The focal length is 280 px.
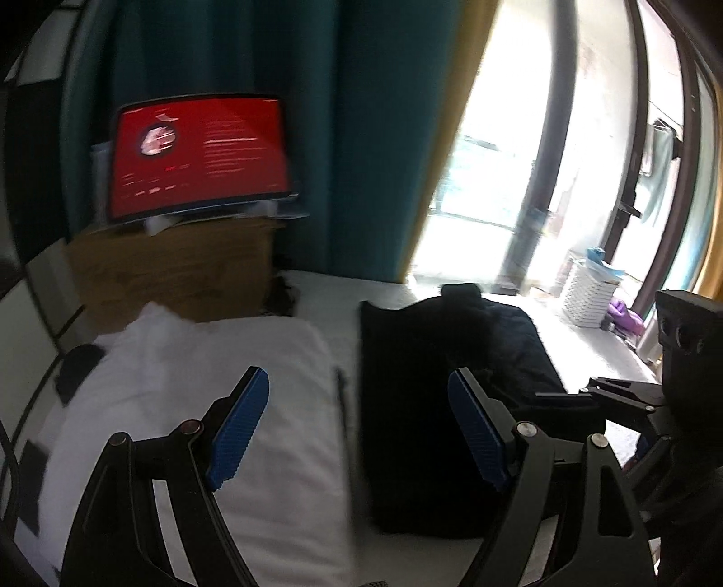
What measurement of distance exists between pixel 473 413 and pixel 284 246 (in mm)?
398

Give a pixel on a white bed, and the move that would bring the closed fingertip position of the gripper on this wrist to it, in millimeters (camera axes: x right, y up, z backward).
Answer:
(316,519), offset (-32, -126, -25)

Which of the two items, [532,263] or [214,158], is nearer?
[214,158]

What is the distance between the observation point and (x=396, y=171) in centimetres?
35.2

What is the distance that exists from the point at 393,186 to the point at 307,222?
5.40 inches

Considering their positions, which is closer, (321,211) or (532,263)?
(321,211)

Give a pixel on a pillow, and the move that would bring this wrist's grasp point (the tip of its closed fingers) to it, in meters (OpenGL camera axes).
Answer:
[190,361], offset (-0.166, -0.025, -0.102)

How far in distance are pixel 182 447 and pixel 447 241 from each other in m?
0.59

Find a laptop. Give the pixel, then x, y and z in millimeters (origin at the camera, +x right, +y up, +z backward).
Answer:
(201, 156), at (-190, 173, -261)

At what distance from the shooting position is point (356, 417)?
263 mm

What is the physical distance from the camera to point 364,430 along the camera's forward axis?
0.25 metres

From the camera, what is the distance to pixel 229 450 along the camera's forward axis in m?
0.07

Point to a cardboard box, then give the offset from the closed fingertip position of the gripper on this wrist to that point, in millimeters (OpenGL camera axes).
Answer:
[171, 267], offset (-216, 73, -136)

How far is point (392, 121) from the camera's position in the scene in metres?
0.30

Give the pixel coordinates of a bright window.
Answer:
[497, 180]

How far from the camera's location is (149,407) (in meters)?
0.17

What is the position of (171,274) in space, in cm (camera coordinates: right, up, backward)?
(-21.9, 3.0, -27.1)

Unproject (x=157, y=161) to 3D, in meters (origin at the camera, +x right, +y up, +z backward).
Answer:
(-0.238, 0.163, -0.231)

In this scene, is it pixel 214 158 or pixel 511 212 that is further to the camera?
pixel 511 212

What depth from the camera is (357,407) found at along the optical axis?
273 millimetres

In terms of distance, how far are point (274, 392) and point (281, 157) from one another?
0.924 feet

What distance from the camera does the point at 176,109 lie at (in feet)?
0.77
